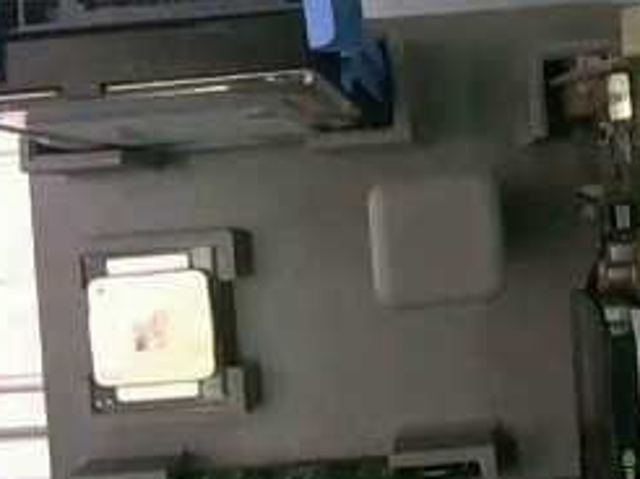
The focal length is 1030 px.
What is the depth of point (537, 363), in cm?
36.2
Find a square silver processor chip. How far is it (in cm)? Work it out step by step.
Location: (149, 305)
Edge pixels: (145, 259), (159, 401)
Size in the image = √((159 − 145)² + (401 − 259)²) = 143 px
Real size ≈ 4.9 cm
Distance from the camera = focal length × real size / size in the image = 1030 × 4.9 / 143 = 35.3 cm
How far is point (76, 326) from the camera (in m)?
0.365
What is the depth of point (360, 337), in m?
0.363
